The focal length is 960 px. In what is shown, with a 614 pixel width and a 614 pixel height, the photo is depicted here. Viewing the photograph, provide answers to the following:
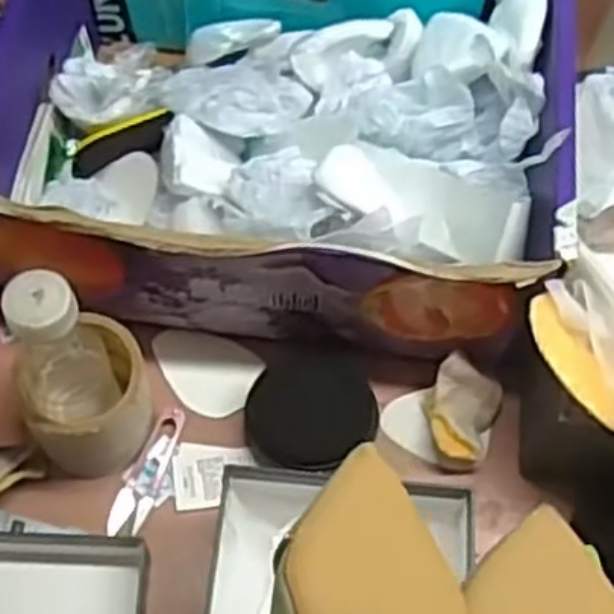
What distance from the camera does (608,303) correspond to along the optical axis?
2.017 ft

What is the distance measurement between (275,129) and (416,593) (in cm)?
45.7

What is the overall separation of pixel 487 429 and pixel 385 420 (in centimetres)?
7.3

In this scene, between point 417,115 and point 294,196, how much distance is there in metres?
0.132

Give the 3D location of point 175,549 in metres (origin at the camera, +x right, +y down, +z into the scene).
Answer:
(-0.091, 0.168, 0.645)

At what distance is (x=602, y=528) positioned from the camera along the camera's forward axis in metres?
0.659

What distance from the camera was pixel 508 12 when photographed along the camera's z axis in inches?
29.27

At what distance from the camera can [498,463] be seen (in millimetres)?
691

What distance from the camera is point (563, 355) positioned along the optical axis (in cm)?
58.9

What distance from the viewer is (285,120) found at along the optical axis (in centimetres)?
74.4

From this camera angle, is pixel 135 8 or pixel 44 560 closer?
pixel 44 560

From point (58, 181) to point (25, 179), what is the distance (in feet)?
0.115

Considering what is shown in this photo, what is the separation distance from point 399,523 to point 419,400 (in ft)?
1.055

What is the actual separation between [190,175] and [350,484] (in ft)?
1.215

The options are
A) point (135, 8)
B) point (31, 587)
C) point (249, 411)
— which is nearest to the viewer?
point (31, 587)

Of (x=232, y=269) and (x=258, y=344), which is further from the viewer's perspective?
(x=258, y=344)

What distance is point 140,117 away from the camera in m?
0.742

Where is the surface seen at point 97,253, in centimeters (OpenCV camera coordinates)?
(-14.2, -3.5, 64.6)

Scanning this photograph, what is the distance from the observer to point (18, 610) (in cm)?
60.6

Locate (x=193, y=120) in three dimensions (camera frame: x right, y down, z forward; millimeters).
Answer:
(-86, -139, 734)

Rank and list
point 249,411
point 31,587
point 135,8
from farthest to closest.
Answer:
1. point 135,8
2. point 249,411
3. point 31,587

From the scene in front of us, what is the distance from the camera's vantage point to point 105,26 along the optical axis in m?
0.855
